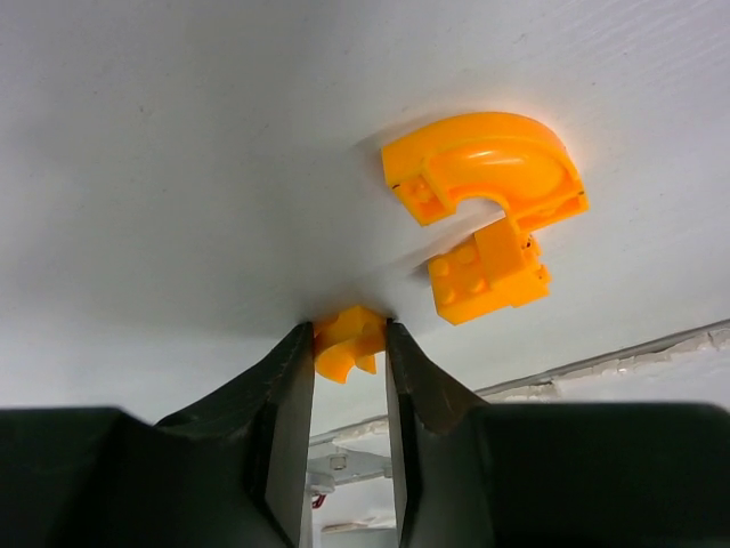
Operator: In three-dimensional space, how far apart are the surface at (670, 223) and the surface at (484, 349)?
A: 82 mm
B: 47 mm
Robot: A: 82 mm
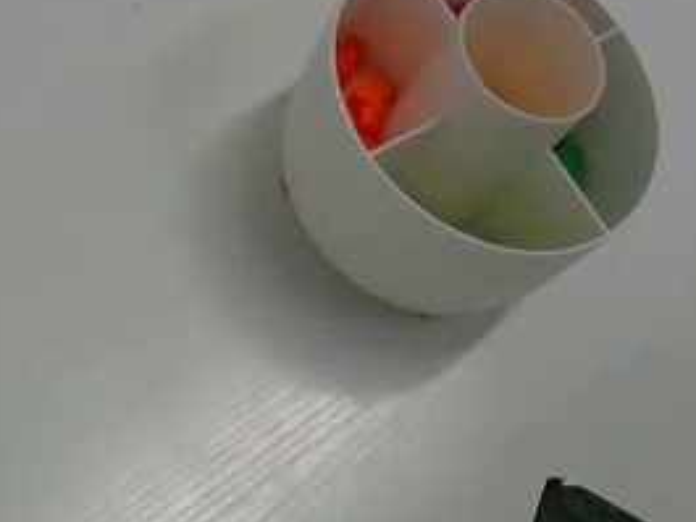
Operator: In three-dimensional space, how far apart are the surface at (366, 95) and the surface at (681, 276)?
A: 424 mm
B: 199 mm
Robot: B: 199 mm
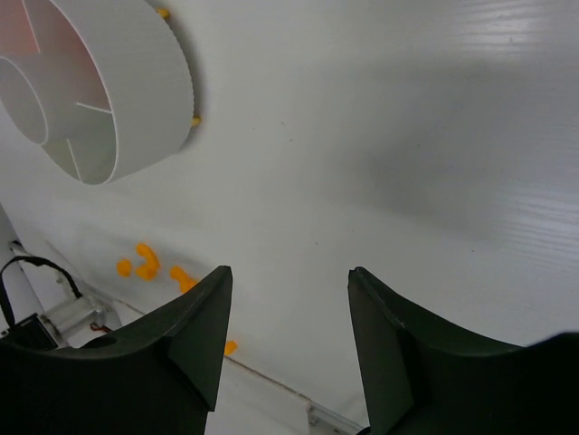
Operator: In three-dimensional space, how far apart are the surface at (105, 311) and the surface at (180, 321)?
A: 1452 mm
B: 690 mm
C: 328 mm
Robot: B: 690 mm
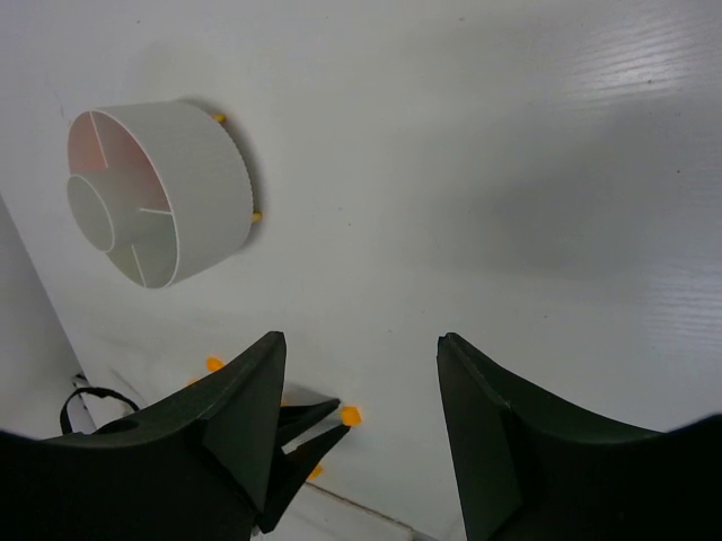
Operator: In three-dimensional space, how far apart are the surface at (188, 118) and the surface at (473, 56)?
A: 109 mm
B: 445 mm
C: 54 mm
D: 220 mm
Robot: D: 220 mm
